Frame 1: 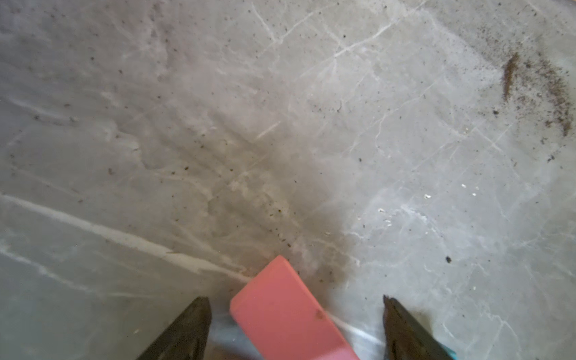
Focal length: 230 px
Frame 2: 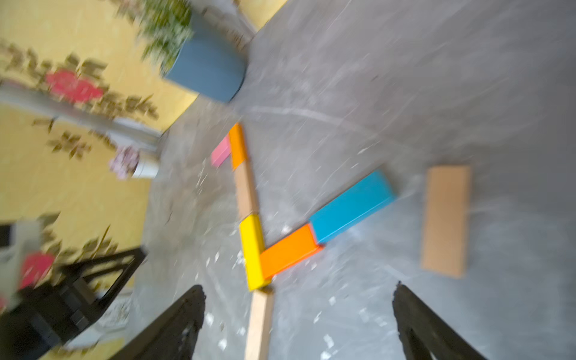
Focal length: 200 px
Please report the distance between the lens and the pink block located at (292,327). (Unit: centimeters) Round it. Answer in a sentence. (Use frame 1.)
I'd estimate 9 centimetres.
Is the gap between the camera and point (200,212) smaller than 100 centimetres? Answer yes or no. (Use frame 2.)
Yes.
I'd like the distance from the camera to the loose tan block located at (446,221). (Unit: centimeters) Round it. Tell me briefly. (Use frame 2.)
Roughly 15 centimetres.
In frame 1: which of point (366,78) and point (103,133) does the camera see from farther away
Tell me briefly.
Probably point (366,78).
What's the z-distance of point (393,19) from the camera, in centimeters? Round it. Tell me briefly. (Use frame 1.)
14 centimetres from the camera.
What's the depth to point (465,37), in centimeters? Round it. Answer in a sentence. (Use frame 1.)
The camera is 15 centimetres from point (465,37).
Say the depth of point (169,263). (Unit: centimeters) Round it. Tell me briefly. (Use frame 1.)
Depth: 10 centimetres.
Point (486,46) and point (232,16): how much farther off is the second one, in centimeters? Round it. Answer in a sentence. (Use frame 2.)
That's about 26 centimetres.
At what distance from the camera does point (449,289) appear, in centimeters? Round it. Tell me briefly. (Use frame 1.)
Somewhere near 12 centimetres.
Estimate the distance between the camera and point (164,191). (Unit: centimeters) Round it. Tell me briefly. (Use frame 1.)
10 centimetres from the camera.
